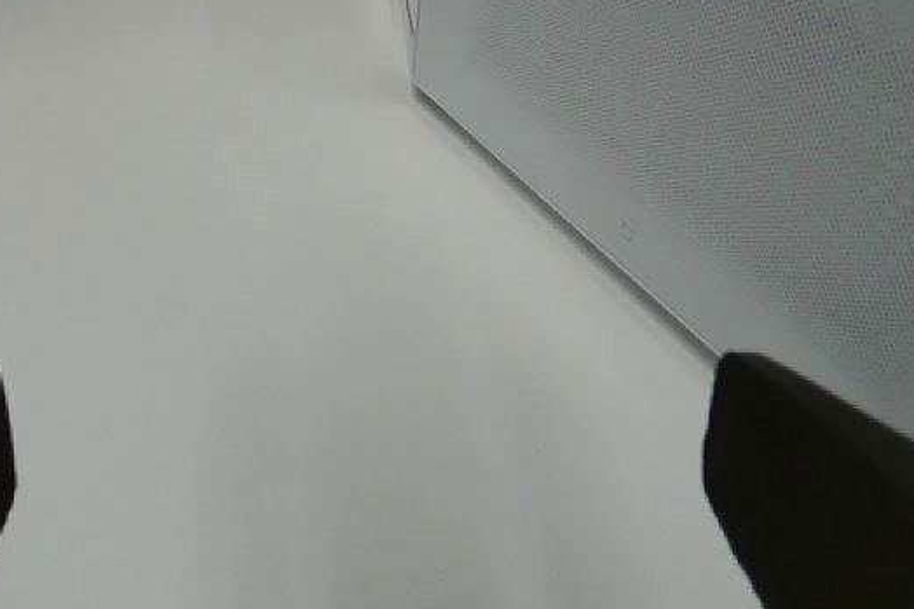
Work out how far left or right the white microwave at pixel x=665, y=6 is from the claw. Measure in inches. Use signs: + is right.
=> 4.6
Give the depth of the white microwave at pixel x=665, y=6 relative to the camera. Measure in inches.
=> 12.8
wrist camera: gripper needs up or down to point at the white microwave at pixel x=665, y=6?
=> up
